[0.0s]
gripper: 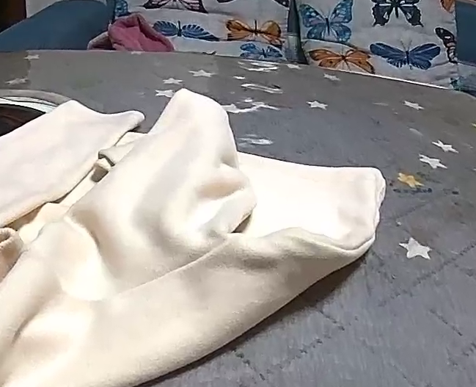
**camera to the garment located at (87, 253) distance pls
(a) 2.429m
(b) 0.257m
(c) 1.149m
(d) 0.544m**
b

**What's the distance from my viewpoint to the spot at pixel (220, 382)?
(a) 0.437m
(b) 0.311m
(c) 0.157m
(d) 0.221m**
d

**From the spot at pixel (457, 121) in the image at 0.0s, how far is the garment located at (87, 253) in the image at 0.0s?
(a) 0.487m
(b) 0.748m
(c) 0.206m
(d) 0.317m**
a

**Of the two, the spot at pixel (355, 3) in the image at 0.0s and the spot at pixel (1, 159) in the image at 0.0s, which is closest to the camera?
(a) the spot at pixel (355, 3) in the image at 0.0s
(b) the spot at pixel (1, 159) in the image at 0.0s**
b

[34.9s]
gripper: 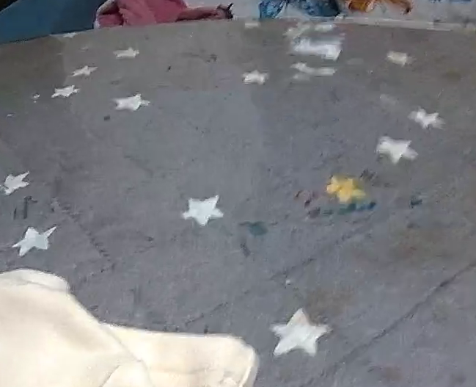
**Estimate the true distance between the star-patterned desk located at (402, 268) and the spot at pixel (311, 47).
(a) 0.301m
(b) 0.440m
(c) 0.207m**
a

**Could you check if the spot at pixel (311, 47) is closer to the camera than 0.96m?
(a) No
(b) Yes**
b

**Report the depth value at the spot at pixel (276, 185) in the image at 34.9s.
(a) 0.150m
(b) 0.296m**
b

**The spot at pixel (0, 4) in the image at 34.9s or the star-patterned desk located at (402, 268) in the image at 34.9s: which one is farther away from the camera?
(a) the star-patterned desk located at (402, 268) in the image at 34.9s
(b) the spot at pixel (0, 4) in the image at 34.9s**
b

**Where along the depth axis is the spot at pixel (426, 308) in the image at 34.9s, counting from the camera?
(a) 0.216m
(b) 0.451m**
a

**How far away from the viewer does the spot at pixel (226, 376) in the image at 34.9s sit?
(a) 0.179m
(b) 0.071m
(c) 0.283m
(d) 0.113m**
a

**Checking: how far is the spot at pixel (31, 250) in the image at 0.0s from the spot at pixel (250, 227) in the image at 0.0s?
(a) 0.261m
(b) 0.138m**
b

